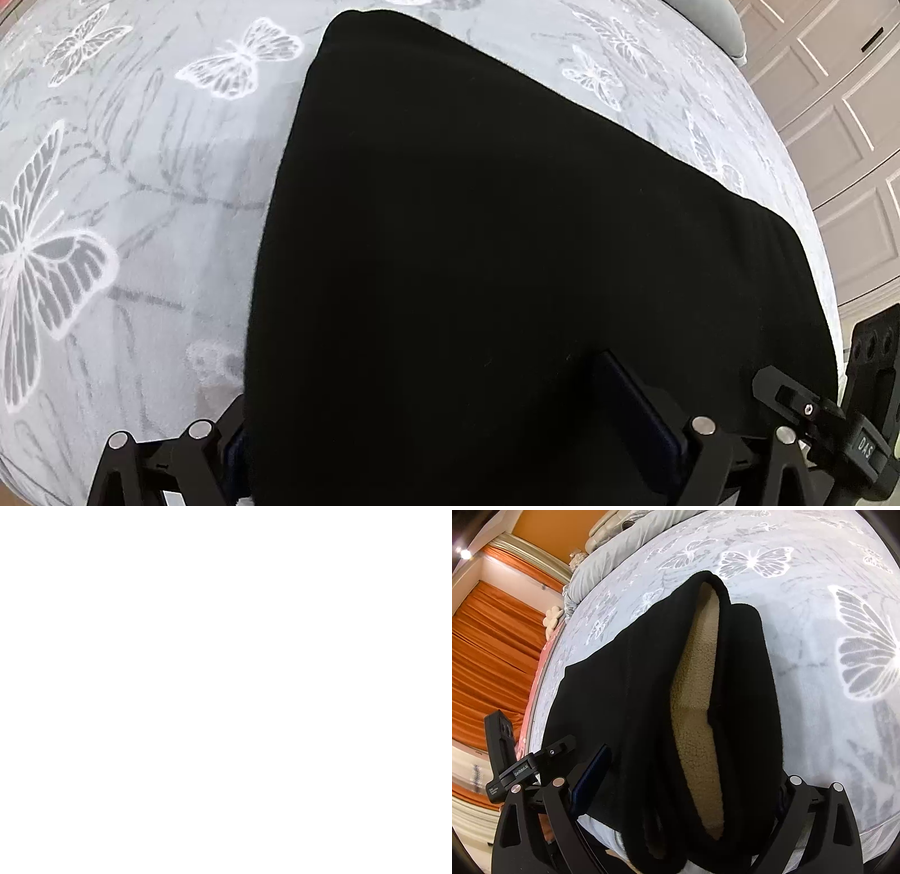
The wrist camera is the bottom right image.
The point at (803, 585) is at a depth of 104 mm.
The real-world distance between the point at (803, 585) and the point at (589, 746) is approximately 271 mm.
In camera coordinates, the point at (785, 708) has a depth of 96 mm.
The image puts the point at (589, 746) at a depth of 164 mm.
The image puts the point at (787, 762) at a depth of 85 mm.
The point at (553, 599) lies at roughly 1556 mm from the camera.
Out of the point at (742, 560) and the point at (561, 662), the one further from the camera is the point at (561, 662).
